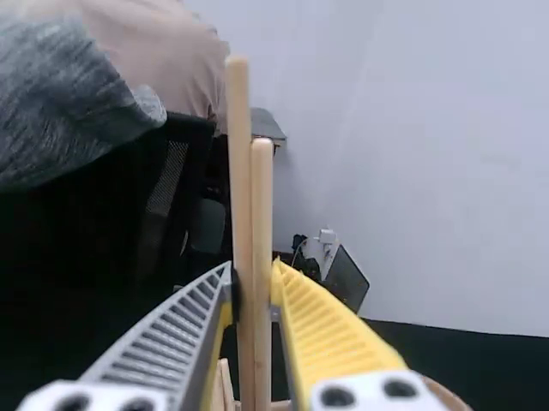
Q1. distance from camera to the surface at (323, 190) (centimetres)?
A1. 154 cm

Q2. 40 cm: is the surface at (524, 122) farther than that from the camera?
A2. yep

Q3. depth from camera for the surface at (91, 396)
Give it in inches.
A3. 3 in

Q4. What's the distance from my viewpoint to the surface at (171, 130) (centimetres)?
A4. 49 cm

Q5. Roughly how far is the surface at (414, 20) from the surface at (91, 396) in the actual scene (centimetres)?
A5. 130 cm

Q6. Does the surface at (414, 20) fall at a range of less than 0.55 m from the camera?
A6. nope

